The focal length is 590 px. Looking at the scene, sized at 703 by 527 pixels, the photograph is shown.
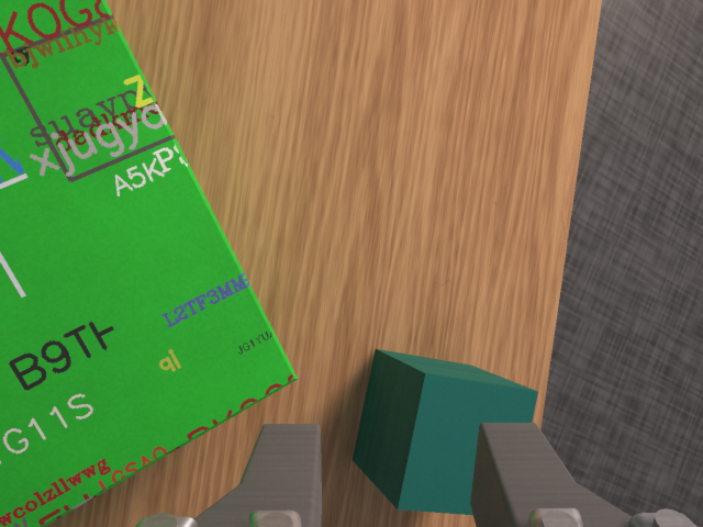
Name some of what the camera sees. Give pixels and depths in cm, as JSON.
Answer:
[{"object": "cube", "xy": [431, 427], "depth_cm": 16.2}]

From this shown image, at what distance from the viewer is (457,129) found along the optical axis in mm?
202

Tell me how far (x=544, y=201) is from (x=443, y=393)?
0.09m

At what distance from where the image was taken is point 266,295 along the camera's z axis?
183 millimetres

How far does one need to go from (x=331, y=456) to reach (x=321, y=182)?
88 mm

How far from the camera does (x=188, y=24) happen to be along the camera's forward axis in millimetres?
172

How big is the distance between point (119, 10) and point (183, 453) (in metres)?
0.13

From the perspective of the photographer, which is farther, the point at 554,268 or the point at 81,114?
the point at 554,268

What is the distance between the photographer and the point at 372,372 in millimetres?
193

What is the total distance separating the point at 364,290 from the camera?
19.3 cm

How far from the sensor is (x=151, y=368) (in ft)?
0.42

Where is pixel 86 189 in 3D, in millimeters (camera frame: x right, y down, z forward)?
(-54, -15, 121)

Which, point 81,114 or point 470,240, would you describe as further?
point 470,240

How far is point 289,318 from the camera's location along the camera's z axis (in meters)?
0.19

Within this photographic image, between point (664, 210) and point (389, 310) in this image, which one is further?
point (664, 210)

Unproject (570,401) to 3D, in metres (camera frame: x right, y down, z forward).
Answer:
(0.083, 0.052, 0.223)

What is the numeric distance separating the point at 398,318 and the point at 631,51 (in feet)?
0.45

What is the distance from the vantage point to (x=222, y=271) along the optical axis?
5.15 inches
